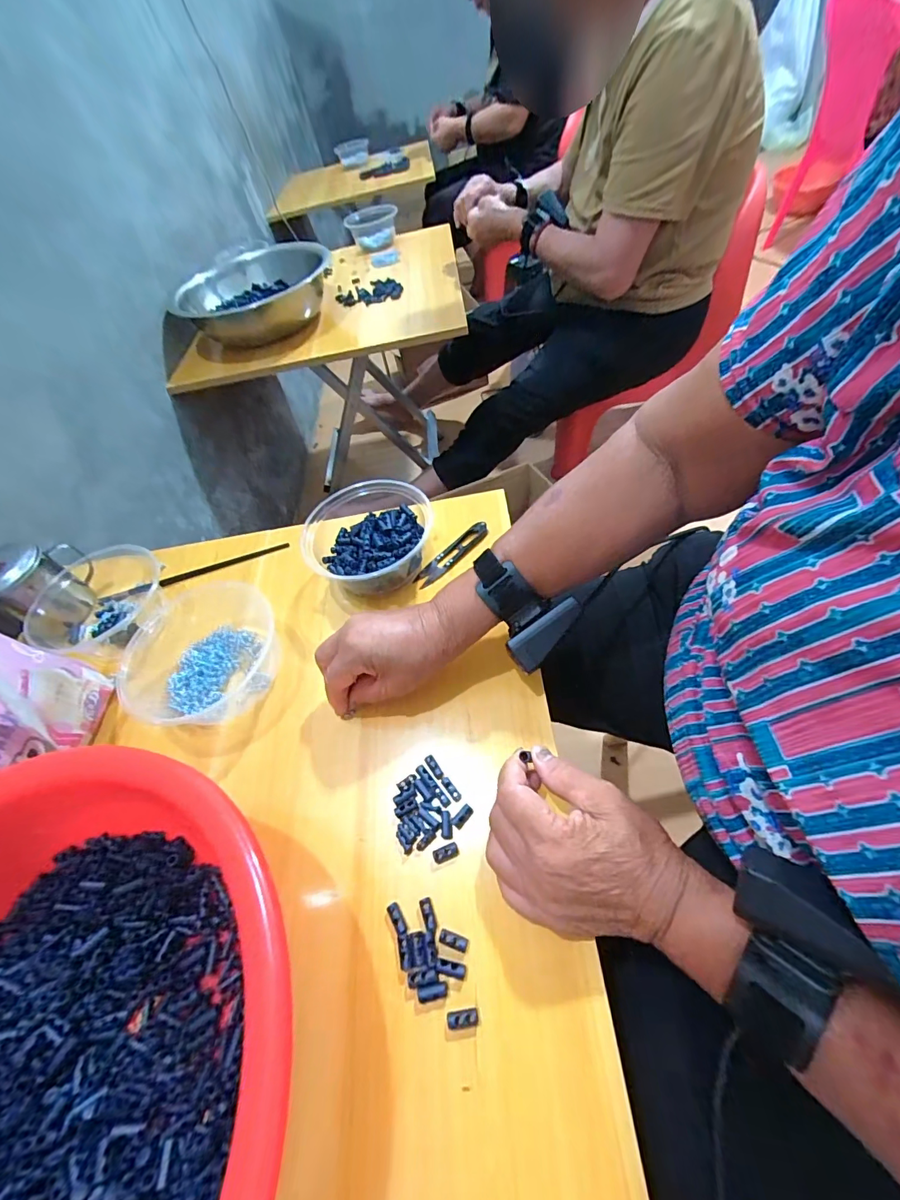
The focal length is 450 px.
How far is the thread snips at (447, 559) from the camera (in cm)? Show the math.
Edges: (417, 584), (487, 526)
True size: about 9.9 cm
Size in the image = sqrt((487 - 417)^2 + (584 - 526)^2) = 91 px
Depth = focal length * true size / size in the image = 450 * 9.9 / 91 = 49.0 cm
